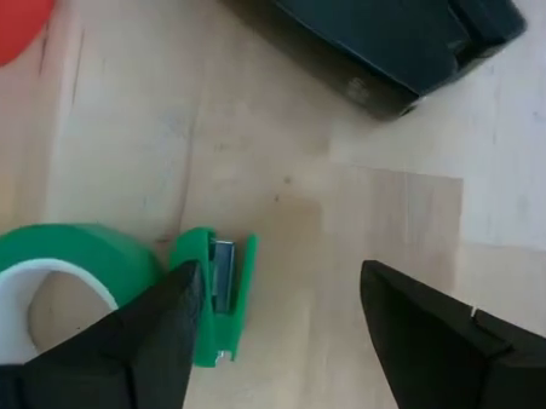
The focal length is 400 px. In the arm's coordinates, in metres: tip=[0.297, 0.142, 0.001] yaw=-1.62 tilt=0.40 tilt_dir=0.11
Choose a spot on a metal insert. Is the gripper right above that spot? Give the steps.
Metal insert: pixel (218, 284)
Going straight down, the gripper lands at: (291, 281)
Error right in the image ≈ -0.021 m
Error up in the image ≈ -0.001 m
Image right, in the arm's axes = (cos(yaw), sin(yaw)) = (cos(-1.62), sin(-1.62)) = (-0.049, -0.999)
Image up, in the arm's axes = (-sin(yaw), cos(yaw)) = (0.999, -0.049)
Move = error right × image right + error up × image up = -0.021 × (-0.049, -0.999) + (-0.001) × (0.999, -0.049) = (0.000, 0.021) m
New position = tip + move = (0.297, 0.142) + (0.000, 0.021) = (0.297, 0.163) m
Length of the move = √(0.000² + 0.021²) = 0.021 m
Lined up (within 0.02 m)? 0.021 ≥ 0.02, so no
